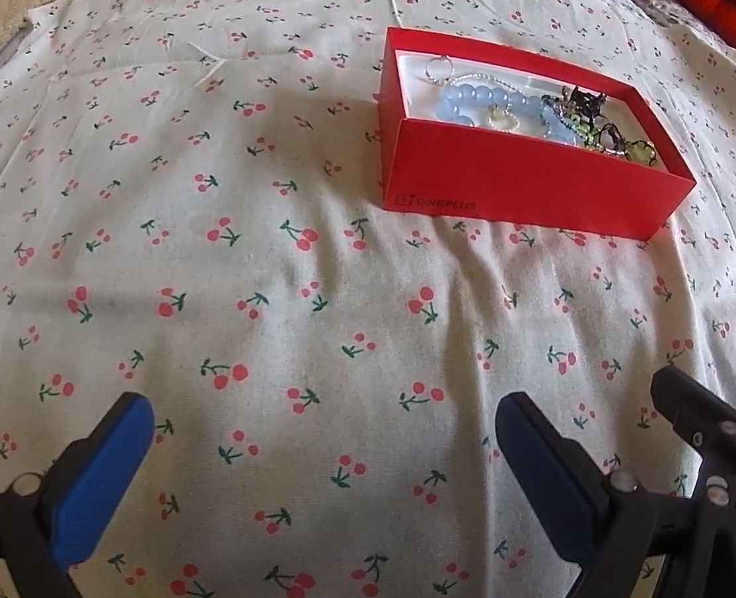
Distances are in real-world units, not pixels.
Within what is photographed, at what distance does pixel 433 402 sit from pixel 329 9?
322 mm

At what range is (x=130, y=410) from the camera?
8.6cm

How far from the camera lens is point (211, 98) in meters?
0.212

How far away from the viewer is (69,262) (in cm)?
15.7

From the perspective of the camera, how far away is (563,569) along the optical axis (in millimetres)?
130

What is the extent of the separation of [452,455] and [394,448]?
0.024m

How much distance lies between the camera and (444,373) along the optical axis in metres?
0.168

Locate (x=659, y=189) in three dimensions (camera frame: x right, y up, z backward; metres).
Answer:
(0.164, 0.057, -0.176)

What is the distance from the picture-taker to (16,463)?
0.118 metres

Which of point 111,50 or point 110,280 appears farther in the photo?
point 111,50

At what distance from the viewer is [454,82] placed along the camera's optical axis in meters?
0.203

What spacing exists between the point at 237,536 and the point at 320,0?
1.277 ft

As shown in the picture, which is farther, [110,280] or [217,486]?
[110,280]

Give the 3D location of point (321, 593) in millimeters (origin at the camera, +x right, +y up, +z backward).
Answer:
(-13, -108, -120)

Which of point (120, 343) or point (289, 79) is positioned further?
point (289, 79)

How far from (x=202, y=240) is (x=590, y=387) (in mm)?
197

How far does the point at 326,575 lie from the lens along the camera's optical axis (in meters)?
0.123
